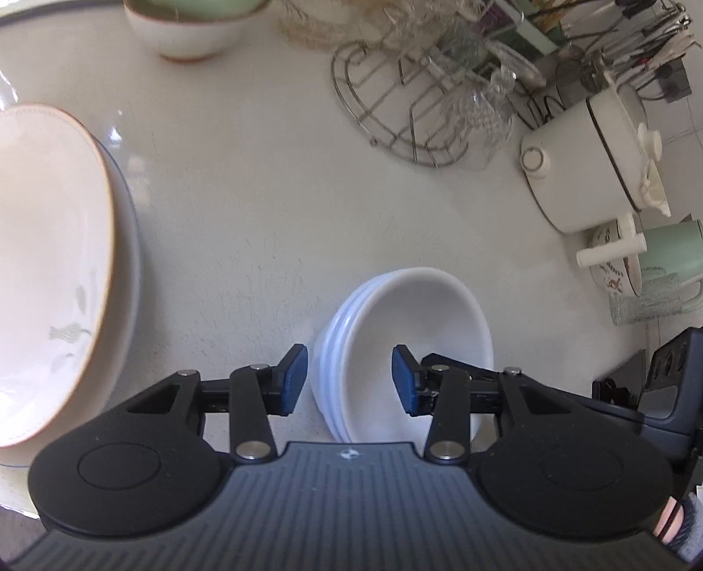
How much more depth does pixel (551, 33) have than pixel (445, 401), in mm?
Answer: Approximately 209 mm.
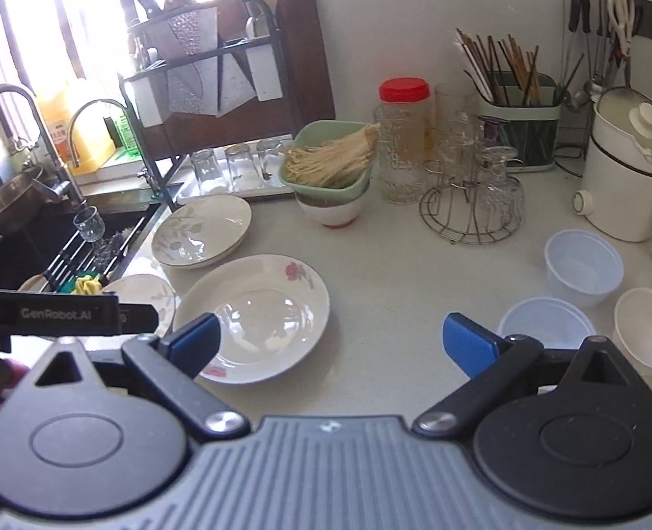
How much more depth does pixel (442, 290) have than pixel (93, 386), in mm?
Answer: Approximately 398 mm.
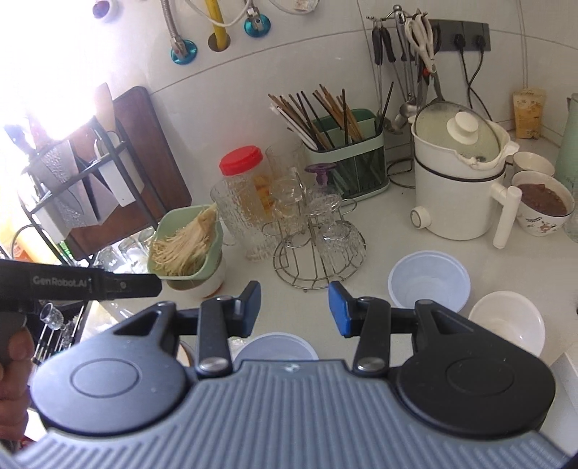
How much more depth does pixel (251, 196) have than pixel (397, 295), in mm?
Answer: Approximately 125 mm.
